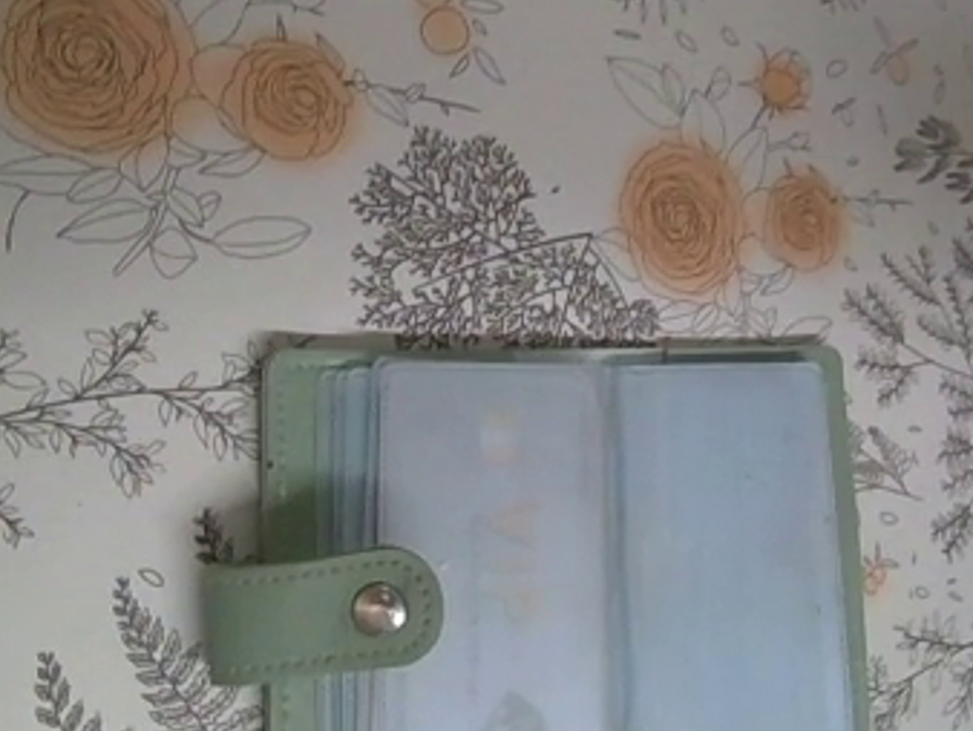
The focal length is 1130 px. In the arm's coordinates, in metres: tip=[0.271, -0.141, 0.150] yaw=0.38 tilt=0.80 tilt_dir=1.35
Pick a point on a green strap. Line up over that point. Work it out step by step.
Green strap: pixel (280, 623)
Spot straight below the gripper: (136, 565)
Error right in the image ≈ 0.023 m
Error up in the image ≈ -0.010 m
Image right, in the arm's axes = (cos(yaw), sin(yaw)) = (cos(0.38), sin(0.38)) = (0.929, 0.371)
Image up, in the arm's axes = (-sin(yaw), cos(yaw)) = (-0.371, 0.929)
Move = error right * image right + error up * image up = 0.023 * (0.929, 0.371) + (-0.010) * (-0.371, 0.929) = (0.025, -0.001) m
Target = tip + move = (0.271, -0.141) + (0.025, -0.001) = (0.296, -0.142) m
Distance to move = sqrt(0.025^2 + (-0.001)^2) = 0.025 m
Lined up already (within 0.02 m)? 0.025 >= 0.02, so no
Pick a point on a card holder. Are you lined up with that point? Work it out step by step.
Card holder: pixel (611, 539)
Spot straight below the gripper: (136, 565)
Error right in the image ≈ 0.102 m
Error up in the image ≈ 0.001 m
Image right, in the arm's axes = (cos(yaw), sin(yaw)) = (cos(0.38), sin(0.38)) = (0.929, 0.371)
Image up, in the arm's axes = (-sin(yaw), cos(yaw)) = (-0.371, 0.929)
Move = error right * image right + error up * image up = 0.102 * (0.929, 0.371) + 0.001 * (-0.371, 0.929) = (0.094, 0.039) m
Target = tip + move = (0.271, -0.141) + (0.094, 0.039) = (0.365, -0.102) m
Distance to move = sqrt(0.094^2 + 0.039^2) = 0.102 m
Lined up (within 0.02 m)? 0.102 >= 0.02, so no
